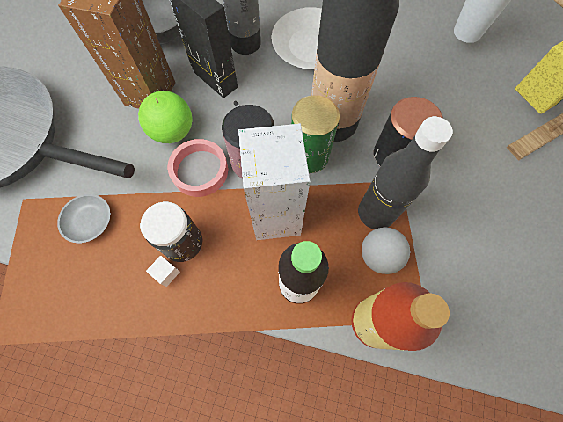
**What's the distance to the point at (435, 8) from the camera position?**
Around 71.6 centimeters

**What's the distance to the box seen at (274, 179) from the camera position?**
Around 36.1 centimeters

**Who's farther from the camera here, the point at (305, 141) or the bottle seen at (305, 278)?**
The point at (305, 141)

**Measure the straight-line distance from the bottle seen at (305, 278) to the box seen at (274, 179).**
Around 10.9 centimeters

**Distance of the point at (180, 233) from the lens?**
Around 44.2 centimeters

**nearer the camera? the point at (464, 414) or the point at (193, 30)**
The point at (193, 30)

